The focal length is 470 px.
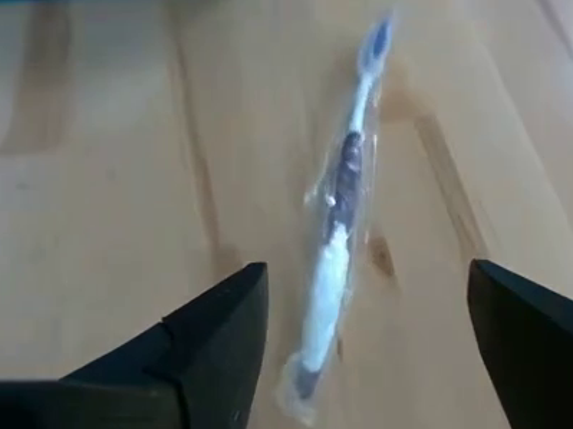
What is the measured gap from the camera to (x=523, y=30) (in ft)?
0.825

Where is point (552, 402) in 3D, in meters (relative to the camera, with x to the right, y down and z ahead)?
(0.043, 0.030, 0.072)

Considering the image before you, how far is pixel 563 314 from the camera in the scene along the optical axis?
73 millimetres

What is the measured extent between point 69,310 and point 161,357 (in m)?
0.153

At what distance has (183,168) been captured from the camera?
22.3 cm

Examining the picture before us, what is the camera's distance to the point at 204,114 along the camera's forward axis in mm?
235

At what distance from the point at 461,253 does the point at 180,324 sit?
158 millimetres

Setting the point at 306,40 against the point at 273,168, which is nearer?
the point at 273,168

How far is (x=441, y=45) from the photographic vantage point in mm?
248

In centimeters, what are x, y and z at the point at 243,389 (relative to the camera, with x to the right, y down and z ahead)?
(-0.8, 3.2, 8.7)

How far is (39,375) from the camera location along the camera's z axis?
0.191 metres

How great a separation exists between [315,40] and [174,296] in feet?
0.493

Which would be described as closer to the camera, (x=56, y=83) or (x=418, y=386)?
(x=418, y=386)

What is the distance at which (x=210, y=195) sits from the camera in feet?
0.713

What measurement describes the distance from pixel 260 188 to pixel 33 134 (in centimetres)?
11.1

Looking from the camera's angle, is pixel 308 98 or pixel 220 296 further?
pixel 308 98

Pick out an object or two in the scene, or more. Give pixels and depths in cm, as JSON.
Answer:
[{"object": "wrapped toothbrush", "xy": [341, 210], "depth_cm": 20.4}]

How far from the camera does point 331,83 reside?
0.786 feet
